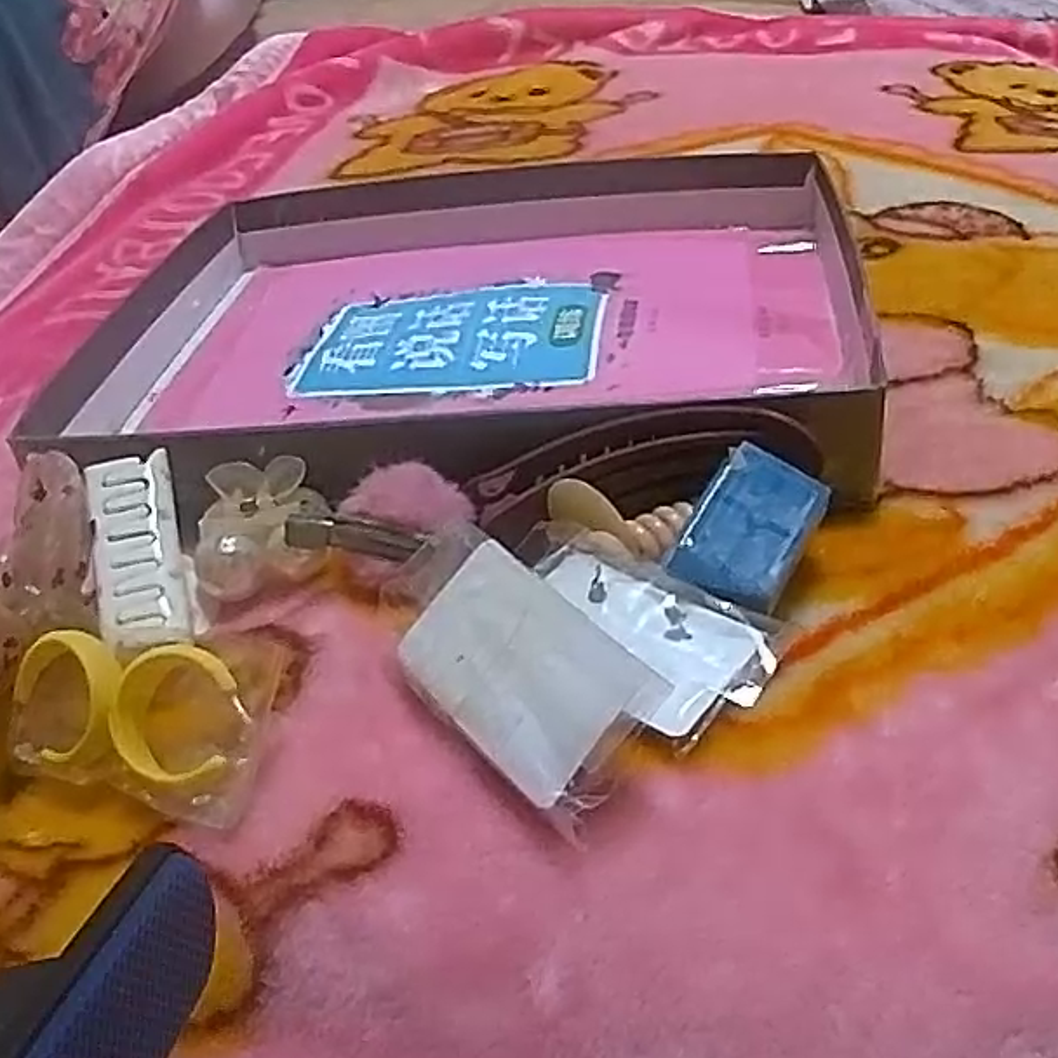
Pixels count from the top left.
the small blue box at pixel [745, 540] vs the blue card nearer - the small blue box
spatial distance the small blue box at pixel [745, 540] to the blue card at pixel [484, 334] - 0.188 m
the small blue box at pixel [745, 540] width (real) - 0.032 m
